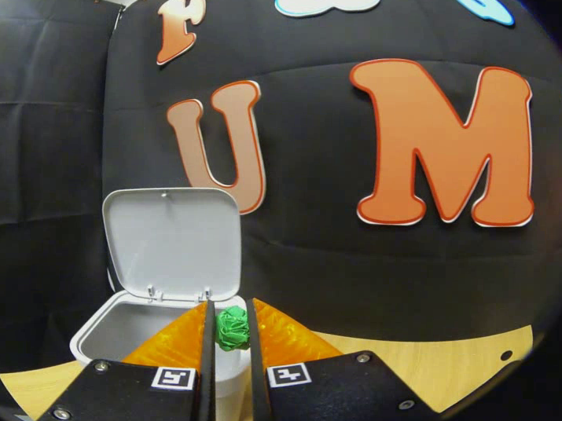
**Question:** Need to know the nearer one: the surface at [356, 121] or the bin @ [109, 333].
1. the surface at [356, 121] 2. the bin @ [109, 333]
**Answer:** 2. the bin @ [109, 333]

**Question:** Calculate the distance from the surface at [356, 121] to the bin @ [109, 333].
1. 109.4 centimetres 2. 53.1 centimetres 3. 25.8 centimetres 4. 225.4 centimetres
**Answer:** 2. 53.1 centimetres

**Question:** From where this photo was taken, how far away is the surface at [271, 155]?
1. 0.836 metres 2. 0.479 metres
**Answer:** 2. 0.479 metres

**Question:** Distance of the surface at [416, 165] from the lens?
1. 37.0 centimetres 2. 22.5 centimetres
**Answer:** 1. 37.0 centimetres

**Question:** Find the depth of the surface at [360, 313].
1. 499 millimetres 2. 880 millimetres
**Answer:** 1. 499 millimetres

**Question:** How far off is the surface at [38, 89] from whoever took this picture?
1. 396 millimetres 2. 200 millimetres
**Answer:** 1. 396 millimetres

